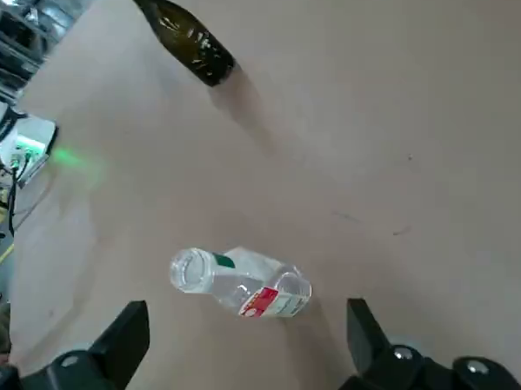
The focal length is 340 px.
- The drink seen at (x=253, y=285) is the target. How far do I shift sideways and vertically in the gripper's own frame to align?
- Left by 0.7 cm and down by 6.3 cm.
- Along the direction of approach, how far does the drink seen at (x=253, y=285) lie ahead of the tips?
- Around 16.1 cm.
